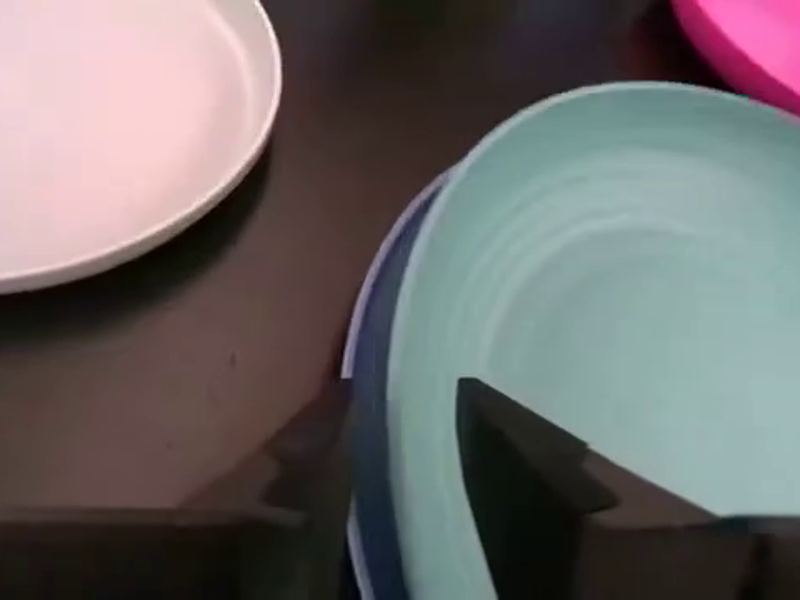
Query: What is the fingertip distance to the pink plate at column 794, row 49? [inches]
Result: Around 16.0 in.
